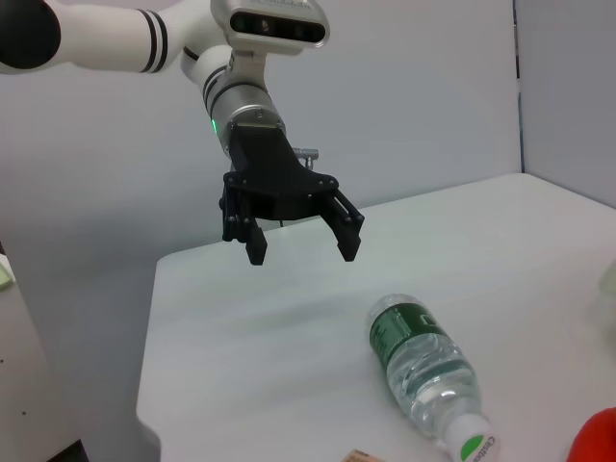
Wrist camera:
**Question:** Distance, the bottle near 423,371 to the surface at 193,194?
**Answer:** 21.5 in or so.

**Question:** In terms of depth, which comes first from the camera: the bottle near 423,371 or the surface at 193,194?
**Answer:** Should be the bottle near 423,371.

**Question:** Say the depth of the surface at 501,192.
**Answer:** Somewhere near 34.7 in.

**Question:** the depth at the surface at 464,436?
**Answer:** Looks like 14.4 in.

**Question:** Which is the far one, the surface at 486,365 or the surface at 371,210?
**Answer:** The surface at 371,210 is further.

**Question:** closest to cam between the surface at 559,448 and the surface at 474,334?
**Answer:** The surface at 559,448 is nearer.

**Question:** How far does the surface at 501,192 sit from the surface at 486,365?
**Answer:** Somewhere around 17.5 in.

